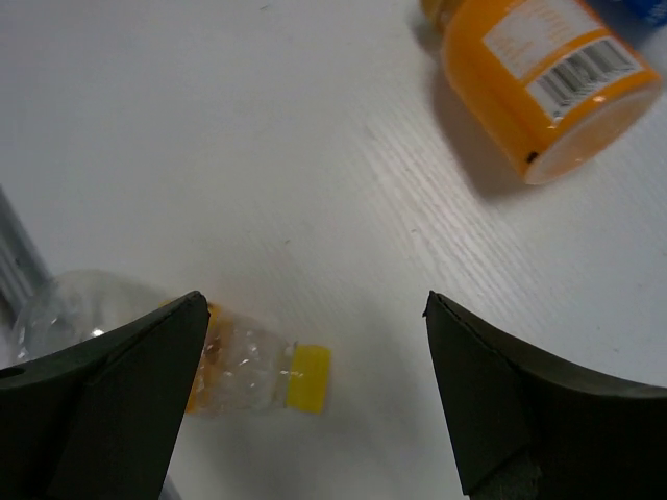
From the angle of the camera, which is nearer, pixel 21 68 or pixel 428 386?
pixel 428 386

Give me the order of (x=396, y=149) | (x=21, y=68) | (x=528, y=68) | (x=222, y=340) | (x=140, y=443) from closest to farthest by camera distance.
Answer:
(x=140, y=443)
(x=528, y=68)
(x=222, y=340)
(x=396, y=149)
(x=21, y=68)

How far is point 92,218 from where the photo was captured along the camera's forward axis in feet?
0.815

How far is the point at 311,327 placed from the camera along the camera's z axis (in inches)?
9.08

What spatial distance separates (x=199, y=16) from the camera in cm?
24.9

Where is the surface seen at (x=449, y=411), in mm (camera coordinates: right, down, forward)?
(34, 46, 121)

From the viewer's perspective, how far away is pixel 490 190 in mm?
225

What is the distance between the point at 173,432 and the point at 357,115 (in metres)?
0.187

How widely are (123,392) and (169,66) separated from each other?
0.734ft

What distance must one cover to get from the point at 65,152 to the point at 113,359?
0.224 metres

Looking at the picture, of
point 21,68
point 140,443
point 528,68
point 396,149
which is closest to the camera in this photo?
point 140,443

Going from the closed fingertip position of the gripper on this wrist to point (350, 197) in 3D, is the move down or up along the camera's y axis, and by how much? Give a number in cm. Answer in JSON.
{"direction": "up", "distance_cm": 5.0}

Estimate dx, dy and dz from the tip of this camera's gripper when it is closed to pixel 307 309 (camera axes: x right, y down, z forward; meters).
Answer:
(-0.008, 0.014, 0.082)

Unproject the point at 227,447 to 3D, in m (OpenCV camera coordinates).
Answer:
(-0.061, 0.109, 0.231)

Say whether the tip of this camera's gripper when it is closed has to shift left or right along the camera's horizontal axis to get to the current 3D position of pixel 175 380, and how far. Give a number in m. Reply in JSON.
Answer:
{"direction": "left", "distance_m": 0.040}

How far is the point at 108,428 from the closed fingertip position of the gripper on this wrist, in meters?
0.079

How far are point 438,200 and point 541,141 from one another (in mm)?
71

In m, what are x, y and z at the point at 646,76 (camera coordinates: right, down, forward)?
(0.118, -0.068, 0.153)

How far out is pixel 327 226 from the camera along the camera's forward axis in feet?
0.765

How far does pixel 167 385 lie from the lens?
11.3 cm

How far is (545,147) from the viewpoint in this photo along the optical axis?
6.42 inches

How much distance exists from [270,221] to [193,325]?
0.111 meters

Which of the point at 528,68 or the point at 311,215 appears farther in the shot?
the point at 311,215

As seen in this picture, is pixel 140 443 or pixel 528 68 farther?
pixel 528 68

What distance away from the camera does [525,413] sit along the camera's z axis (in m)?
0.073

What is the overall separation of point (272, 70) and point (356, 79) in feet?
0.167

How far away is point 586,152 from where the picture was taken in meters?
0.190
